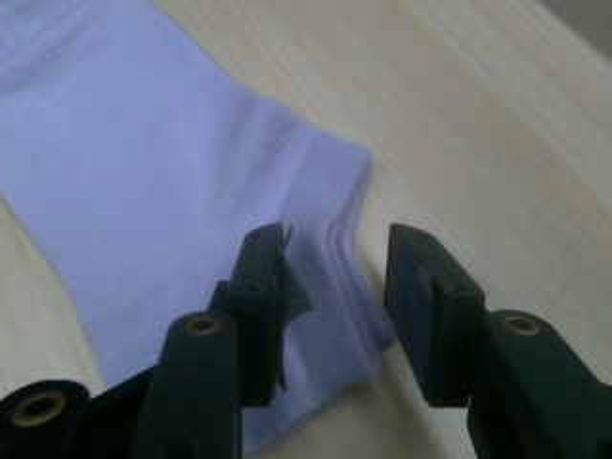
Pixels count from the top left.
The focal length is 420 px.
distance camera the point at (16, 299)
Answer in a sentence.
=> The z-distance from the camera to the point at (16, 299) is 12.4 cm.
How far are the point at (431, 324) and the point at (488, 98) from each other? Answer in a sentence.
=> The distance of the point at (431, 324) from the point at (488, 98) is about 9.8 cm.
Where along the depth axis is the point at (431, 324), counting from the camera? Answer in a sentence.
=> Measured from the camera, the point at (431, 324) is 7.2 cm away.
